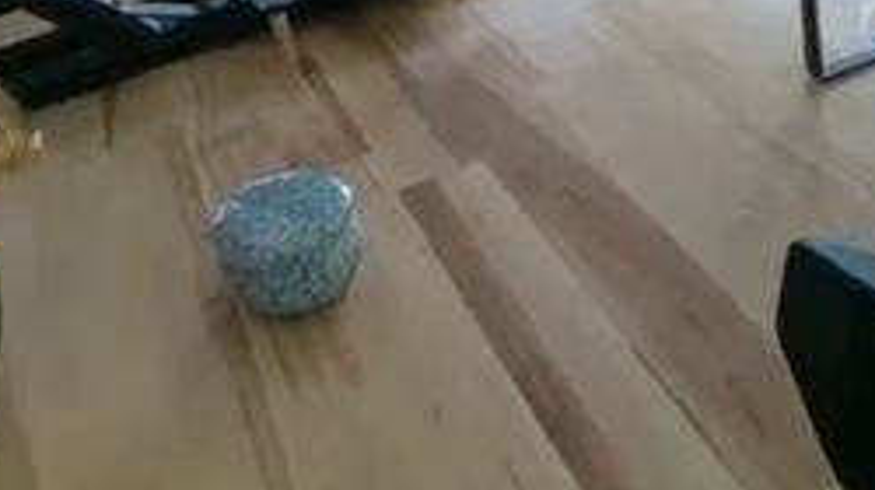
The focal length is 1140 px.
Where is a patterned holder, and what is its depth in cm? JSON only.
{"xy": [288, 225], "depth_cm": 47.3}
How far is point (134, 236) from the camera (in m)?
0.57
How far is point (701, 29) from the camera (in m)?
0.59
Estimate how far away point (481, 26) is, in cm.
66.2
